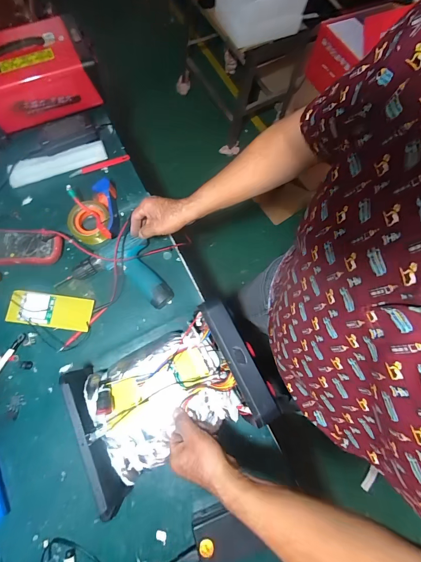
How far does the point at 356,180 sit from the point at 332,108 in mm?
127

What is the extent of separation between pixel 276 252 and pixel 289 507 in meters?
1.311

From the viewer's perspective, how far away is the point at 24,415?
636 millimetres

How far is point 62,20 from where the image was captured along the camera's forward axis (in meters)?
0.701

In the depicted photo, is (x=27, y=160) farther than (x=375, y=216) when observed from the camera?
Yes

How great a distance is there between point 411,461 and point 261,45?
146.1cm

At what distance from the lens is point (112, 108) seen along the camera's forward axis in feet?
6.048

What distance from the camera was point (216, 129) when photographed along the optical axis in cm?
226.2

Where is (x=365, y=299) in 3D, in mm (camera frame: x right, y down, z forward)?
(118, 11, 239)

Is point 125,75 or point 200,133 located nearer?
point 125,75

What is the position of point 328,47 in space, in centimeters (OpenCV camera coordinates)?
(52.6, -105.2, 122.4)

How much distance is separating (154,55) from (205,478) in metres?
2.120

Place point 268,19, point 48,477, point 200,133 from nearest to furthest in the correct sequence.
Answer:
point 48,477
point 268,19
point 200,133

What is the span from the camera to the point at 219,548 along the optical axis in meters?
0.587

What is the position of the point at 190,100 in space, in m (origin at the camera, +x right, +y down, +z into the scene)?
(-0.149, -1.341, 2.030)

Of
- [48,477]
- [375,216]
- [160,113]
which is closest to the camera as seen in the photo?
[375,216]

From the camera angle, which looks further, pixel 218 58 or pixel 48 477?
pixel 218 58

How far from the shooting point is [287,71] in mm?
1818

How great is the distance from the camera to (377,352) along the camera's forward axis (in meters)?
0.245

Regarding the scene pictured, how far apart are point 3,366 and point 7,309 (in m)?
0.123

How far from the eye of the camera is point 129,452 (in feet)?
1.809

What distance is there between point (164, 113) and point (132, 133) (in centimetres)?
27.9

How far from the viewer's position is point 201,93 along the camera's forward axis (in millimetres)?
1986
